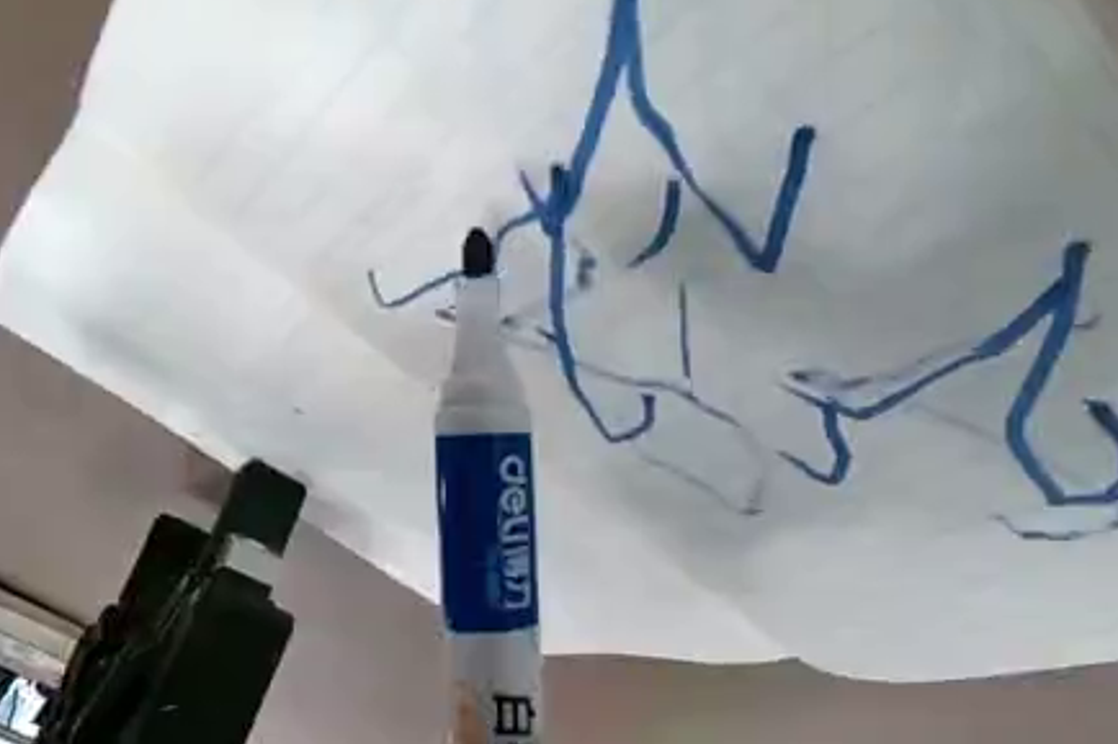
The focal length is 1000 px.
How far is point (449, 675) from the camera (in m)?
0.14
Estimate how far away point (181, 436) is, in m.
0.31
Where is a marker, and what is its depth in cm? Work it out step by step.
Pixel: (483, 423)
Edge pixels: (451, 661), (538, 658)
Apparent size = sqrt((538 - 451)**2 + (661 - 658)**2) = 87 px
Physical size ~ 1.2 cm
Depth = focal length * physical size / apparent size = 1000 * 1.2 / 87 = 13.8 cm
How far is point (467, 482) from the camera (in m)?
0.13
